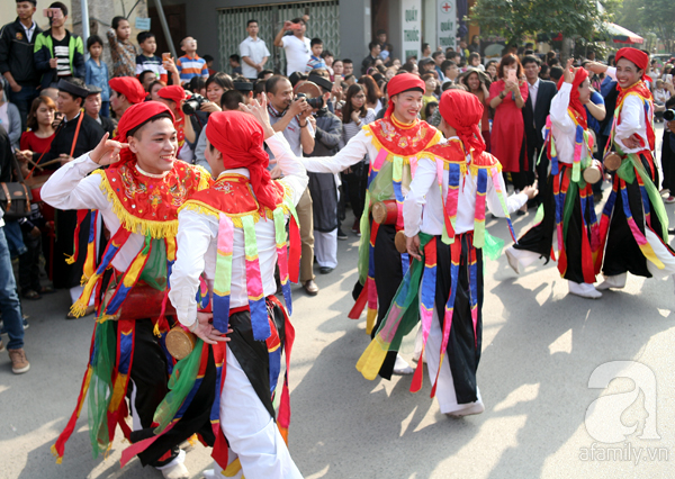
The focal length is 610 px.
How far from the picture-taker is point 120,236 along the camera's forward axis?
3.07m

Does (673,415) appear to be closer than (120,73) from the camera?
Yes

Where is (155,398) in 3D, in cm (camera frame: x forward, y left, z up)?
(303, 91, -80)

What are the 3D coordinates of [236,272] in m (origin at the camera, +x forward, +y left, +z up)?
(2.59, 0.43, -0.14)

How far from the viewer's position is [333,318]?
5.30m

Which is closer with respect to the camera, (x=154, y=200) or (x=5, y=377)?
(x=154, y=200)

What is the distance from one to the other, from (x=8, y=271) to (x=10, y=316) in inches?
12.8

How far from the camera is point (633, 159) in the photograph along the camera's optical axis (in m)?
5.42

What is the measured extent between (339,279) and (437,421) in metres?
2.75

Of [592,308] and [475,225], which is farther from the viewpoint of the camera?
[592,308]

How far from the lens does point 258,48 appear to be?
37.0ft

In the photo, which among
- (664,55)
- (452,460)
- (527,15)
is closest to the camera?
(452,460)

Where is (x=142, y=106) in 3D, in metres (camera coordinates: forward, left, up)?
(2.99, 0.96, 0.66)

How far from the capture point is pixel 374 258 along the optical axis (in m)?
4.42

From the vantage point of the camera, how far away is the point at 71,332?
5.04 m

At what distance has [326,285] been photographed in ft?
20.2

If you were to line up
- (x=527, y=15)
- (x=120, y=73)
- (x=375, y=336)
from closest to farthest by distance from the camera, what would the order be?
(x=375, y=336), (x=120, y=73), (x=527, y=15)

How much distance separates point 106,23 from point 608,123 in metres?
7.94

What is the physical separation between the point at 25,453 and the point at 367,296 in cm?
247

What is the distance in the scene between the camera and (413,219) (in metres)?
3.63

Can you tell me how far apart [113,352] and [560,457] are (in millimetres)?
2474

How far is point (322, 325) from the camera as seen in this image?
16.9ft

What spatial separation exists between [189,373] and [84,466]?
1.18 meters
